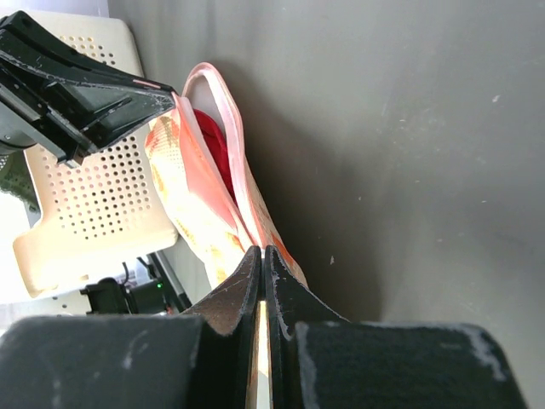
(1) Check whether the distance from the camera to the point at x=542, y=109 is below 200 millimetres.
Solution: yep
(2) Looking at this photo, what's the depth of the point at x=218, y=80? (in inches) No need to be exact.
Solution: 10 inches
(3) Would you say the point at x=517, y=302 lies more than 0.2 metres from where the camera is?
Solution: nope
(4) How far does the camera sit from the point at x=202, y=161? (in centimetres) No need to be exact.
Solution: 20 centimetres
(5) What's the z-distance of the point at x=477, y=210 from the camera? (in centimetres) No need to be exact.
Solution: 13 centimetres
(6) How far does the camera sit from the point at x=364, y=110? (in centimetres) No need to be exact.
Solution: 17 centimetres
